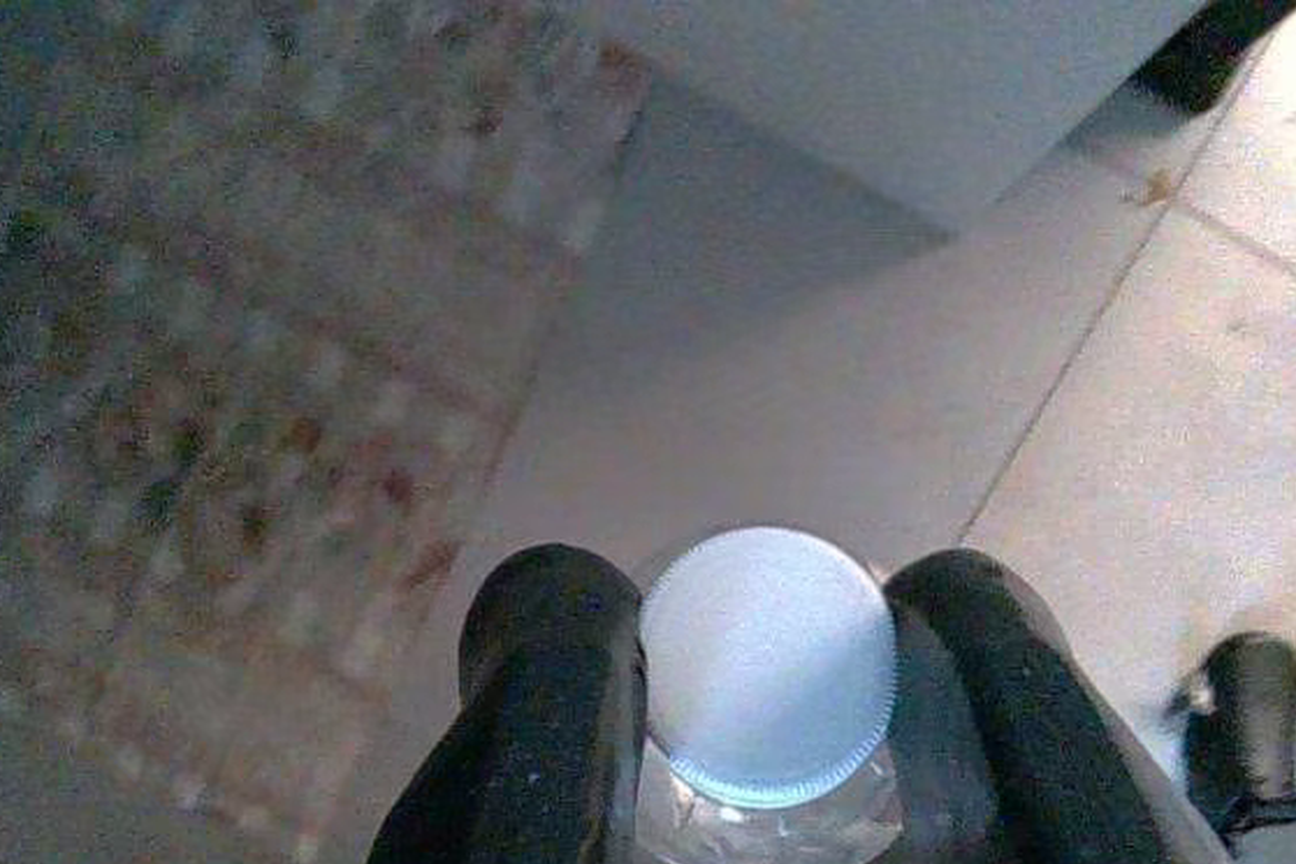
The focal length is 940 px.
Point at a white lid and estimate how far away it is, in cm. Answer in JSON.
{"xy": [768, 626], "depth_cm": 9.7}
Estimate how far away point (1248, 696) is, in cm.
60.7
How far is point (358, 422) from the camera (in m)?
0.665
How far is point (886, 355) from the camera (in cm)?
62.2
